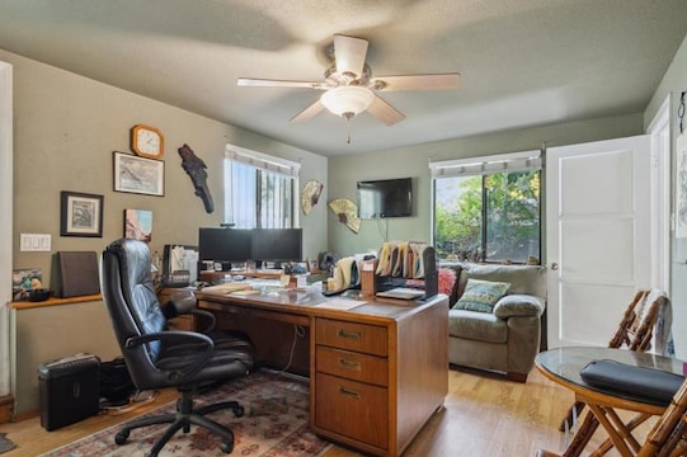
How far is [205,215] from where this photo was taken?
3516 millimetres

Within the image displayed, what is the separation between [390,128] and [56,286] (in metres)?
3.38

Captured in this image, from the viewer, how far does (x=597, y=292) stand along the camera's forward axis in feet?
10.4

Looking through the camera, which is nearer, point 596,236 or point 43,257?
point 43,257

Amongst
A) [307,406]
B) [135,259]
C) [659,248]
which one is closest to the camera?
[135,259]

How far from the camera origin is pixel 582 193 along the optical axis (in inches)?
130

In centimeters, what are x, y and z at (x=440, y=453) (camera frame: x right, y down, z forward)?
(51, 120, 184)

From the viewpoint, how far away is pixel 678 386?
3.89ft

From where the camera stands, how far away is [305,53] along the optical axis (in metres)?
2.29

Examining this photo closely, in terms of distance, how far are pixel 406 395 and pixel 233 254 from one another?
7.10 feet

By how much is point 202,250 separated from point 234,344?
136cm

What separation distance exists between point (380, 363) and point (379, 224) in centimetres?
334

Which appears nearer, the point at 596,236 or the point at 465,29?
the point at 465,29

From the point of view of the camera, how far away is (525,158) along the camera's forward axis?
3.97m

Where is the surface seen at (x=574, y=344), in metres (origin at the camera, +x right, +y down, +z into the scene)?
(2.09, 1.06, 3.20)

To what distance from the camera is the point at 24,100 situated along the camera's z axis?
233 centimetres

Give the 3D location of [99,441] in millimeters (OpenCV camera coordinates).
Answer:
(-1369, 1194, 1905)

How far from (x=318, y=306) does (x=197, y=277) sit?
1.81 m

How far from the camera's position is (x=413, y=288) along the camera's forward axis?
2357mm

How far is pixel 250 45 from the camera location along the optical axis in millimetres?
2184

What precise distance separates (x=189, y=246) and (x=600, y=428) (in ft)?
11.2

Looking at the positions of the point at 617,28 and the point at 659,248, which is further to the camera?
the point at 659,248

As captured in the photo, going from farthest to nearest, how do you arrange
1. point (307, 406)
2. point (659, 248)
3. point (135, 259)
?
1. point (659, 248)
2. point (307, 406)
3. point (135, 259)
